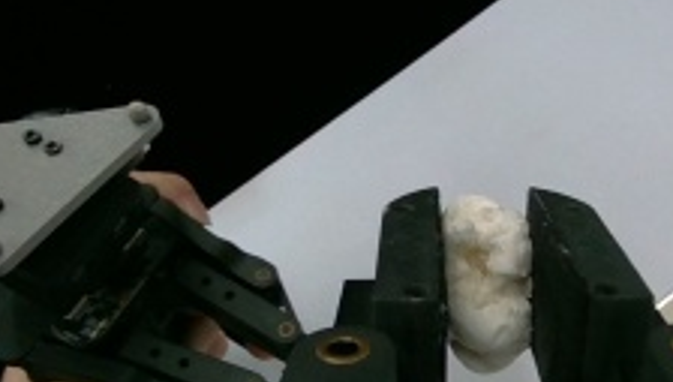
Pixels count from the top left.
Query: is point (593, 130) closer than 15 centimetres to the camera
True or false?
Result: False.
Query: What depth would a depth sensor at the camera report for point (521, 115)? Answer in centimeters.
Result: 36.4
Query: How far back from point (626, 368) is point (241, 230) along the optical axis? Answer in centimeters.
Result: 40.1
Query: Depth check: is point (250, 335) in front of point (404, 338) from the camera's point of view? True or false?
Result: False.
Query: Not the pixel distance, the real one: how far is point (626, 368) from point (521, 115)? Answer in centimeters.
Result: 30.9
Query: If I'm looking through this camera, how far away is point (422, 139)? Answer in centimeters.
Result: 41.1
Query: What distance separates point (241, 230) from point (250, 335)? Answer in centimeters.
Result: 25.4
